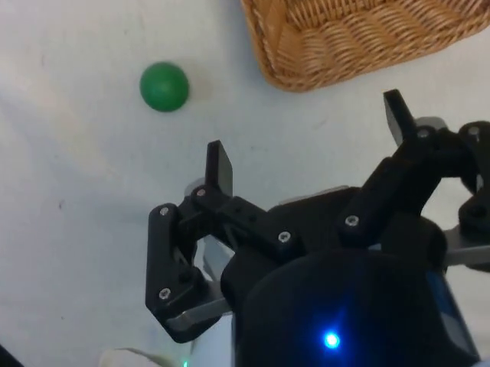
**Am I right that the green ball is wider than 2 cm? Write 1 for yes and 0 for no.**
1

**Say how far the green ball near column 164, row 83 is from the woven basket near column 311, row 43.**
around 13 cm

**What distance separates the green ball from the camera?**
around 40 cm

